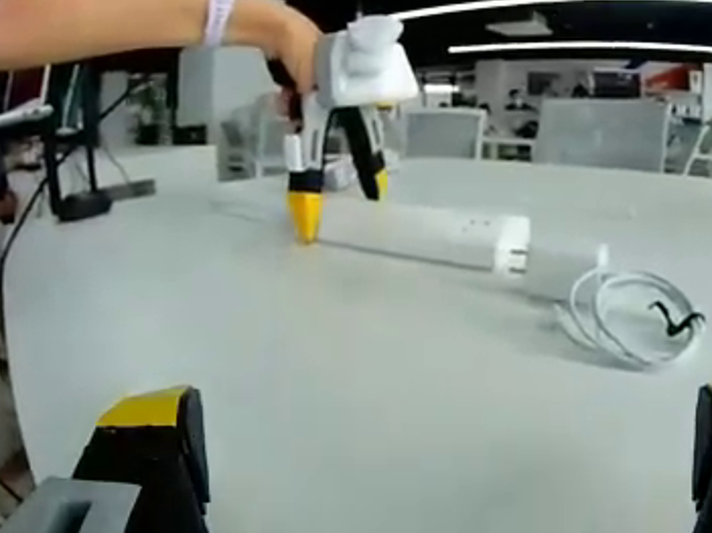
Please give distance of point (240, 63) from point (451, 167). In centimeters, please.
about 412.0 cm

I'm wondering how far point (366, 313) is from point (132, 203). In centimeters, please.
about 56.2 cm

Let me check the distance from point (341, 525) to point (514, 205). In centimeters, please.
about 49.1 cm

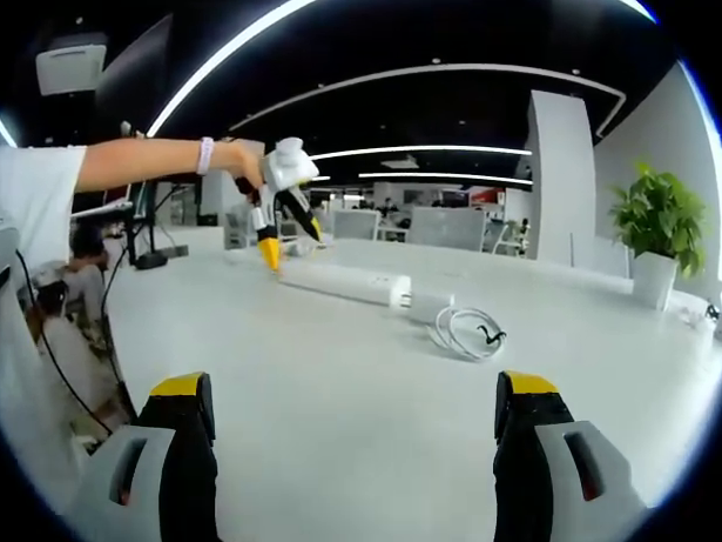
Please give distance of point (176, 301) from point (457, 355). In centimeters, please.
about 36.2 cm

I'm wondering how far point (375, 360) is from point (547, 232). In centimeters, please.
about 257.3 cm

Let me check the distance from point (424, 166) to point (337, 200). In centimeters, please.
about 195.5 cm

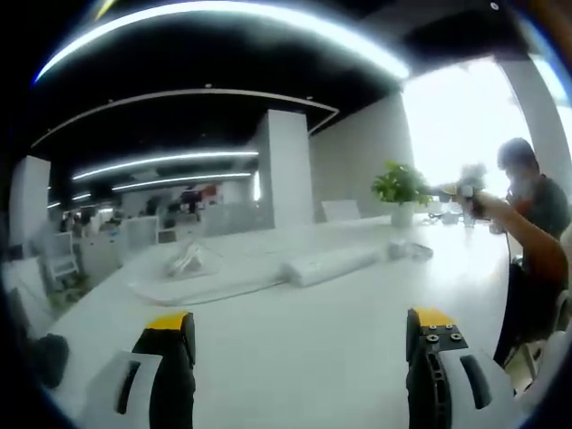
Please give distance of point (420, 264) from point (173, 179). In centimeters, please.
about 455.7 cm

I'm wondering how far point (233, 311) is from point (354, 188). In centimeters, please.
about 299.8 cm

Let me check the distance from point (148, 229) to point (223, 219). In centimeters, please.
about 88.8 cm

